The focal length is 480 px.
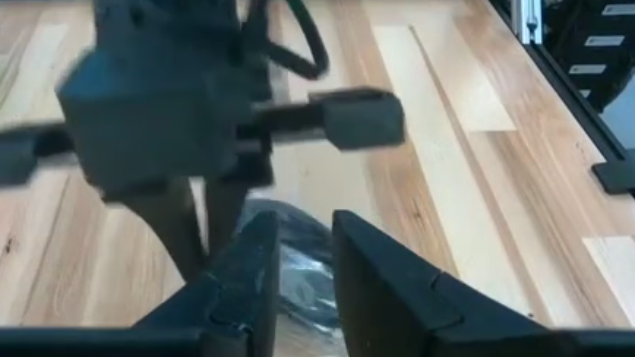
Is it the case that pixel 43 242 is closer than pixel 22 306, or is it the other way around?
pixel 22 306

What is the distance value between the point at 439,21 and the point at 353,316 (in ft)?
1.50

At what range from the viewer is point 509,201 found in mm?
339

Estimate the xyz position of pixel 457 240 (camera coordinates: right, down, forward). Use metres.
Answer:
(0.088, 0.039, 0.314)

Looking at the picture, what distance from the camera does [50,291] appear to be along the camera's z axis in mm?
267

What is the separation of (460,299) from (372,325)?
0.02 metres

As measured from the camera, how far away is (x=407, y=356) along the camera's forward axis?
6.7 cm

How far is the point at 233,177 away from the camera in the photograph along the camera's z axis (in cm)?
19.1

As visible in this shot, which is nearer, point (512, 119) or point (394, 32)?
point (512, 119)

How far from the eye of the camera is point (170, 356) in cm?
3.4

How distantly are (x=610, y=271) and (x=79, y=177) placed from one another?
0.35 m

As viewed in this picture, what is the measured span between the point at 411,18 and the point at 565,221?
0.26m

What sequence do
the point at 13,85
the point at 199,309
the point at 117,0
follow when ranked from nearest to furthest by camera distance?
the point at 199,309
the point at 117,0
the point at 13,85

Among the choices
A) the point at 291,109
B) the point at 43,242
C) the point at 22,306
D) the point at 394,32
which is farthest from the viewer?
the point at 394,32

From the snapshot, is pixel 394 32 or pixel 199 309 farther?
pixel 394 32

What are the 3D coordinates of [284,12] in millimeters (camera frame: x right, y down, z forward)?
(-35, -175, 487)

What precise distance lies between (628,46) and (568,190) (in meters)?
0.37

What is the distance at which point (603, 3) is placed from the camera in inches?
22.16

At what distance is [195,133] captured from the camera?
0.14 meters

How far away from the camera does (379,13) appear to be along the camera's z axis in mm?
495

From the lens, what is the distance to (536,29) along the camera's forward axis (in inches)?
18.76

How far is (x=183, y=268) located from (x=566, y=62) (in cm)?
57.7

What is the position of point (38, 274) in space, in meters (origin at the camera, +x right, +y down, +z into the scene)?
(-0.169, 0.058, 0.273)
